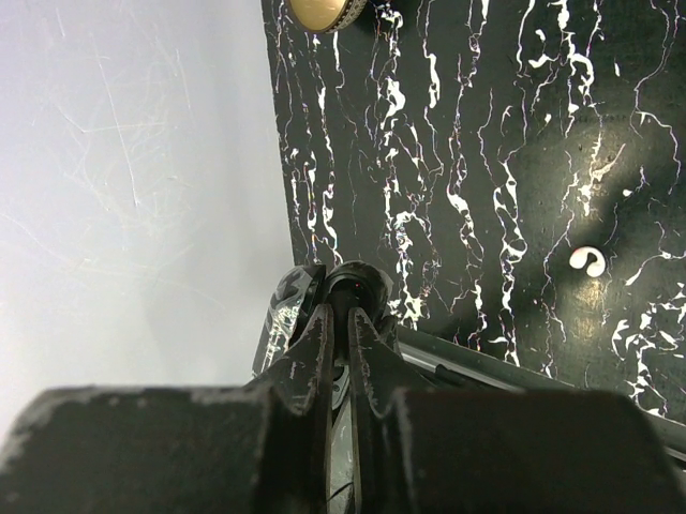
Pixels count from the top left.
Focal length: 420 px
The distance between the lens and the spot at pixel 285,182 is 67.2 cm.
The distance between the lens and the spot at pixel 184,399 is 3.4 cm.
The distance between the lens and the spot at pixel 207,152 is 62.2 cm.
